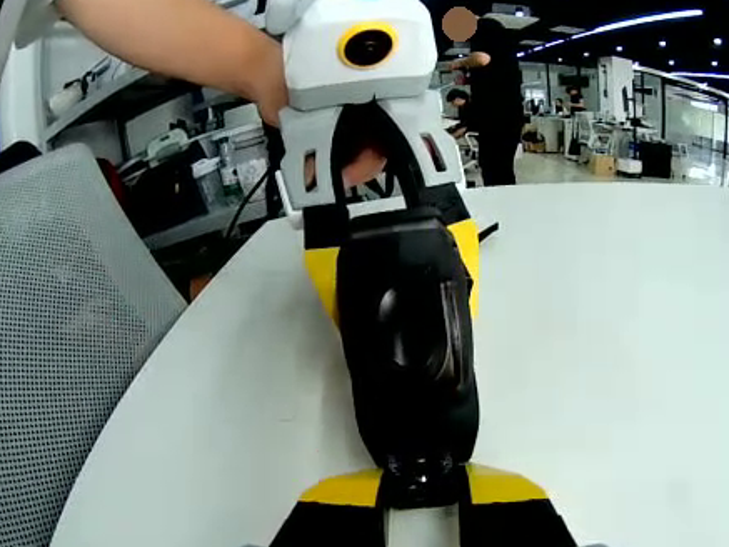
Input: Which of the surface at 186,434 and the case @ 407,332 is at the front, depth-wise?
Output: For the surface at 186,434 versus the case @ 407,332, closer to the camera is the case @ 407,332.
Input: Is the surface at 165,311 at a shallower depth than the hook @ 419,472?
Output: No
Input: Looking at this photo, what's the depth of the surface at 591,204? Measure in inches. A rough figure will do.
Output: The surface at 591,204 lies at roughly 15 in from the camera.
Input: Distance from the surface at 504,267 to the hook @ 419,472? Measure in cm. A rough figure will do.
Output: A string stretched from the hook @ 419,472 to the surface at 504,267 would measure 20 cm.
